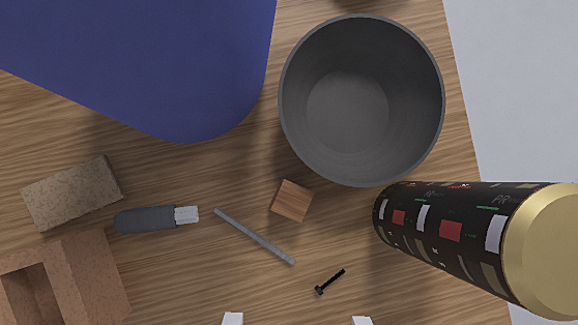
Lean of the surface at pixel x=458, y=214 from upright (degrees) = 0
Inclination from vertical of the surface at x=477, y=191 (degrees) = 0
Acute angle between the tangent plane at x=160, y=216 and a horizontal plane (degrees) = 2
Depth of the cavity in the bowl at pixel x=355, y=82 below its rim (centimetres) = 3.2
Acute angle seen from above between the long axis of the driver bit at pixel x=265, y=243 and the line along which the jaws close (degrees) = 33
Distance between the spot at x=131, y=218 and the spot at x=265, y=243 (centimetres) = 9.5
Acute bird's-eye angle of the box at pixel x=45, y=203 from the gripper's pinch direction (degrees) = 25
